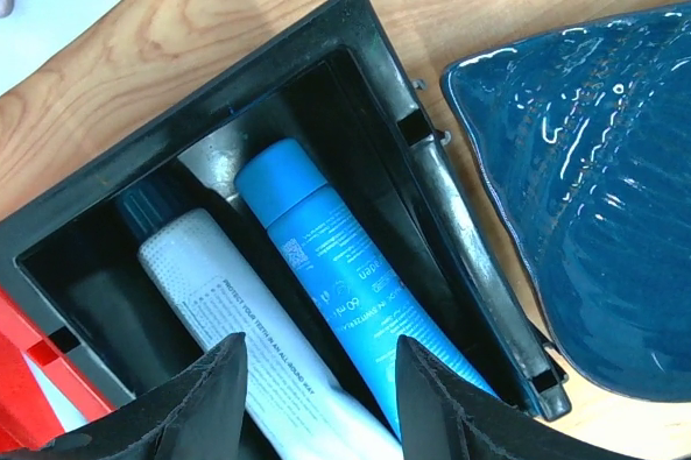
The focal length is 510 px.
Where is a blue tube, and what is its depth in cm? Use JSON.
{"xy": [372, 311], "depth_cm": 18.1}
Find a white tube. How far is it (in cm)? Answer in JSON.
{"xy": [338, 448], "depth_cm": 19.8}
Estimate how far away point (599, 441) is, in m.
0.27
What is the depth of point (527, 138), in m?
0.18
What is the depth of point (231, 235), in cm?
21.0
